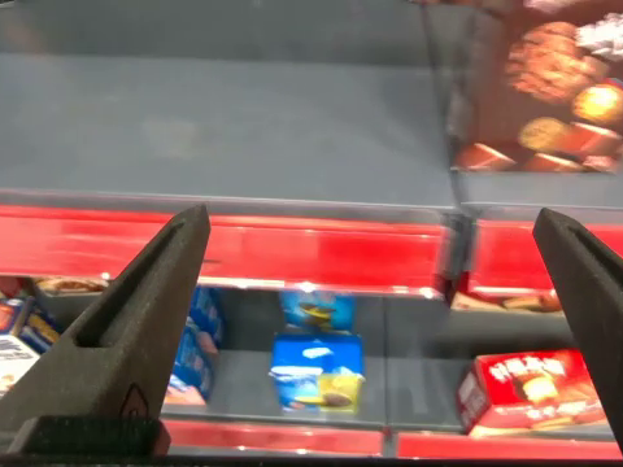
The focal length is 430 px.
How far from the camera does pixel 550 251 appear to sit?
110 mm

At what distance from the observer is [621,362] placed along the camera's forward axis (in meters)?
0.08

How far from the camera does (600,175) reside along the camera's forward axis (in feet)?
0.73

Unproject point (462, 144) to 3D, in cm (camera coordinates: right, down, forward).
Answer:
(8.0, -4.7, 21.7)

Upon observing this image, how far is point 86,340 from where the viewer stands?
8.1 cm

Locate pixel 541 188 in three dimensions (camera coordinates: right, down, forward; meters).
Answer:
(0.125, -0.024, 0.220)

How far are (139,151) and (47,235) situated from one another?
0.219ft

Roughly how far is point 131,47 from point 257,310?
0.41m

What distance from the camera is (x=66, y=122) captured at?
27.8 cm

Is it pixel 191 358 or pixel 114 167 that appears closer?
pixel 114 167

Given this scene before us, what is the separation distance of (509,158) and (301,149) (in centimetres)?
11.6

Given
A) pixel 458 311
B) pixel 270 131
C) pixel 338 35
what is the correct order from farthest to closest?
pixel 458 311, pixel 338 35, pixel 270 131

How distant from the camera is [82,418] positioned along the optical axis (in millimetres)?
64

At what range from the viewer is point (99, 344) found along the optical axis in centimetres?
8.1

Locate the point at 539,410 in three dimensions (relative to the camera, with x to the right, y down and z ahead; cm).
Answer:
(25.5, 19.8, 45.3)

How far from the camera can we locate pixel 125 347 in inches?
3.06

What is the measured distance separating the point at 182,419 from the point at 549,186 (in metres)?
0.52

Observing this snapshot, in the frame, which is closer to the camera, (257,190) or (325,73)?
(257,190)

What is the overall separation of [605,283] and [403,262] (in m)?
0.14

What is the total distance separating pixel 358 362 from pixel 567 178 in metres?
0.31

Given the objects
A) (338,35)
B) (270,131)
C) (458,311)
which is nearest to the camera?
(270,131)

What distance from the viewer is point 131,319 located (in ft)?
0.28
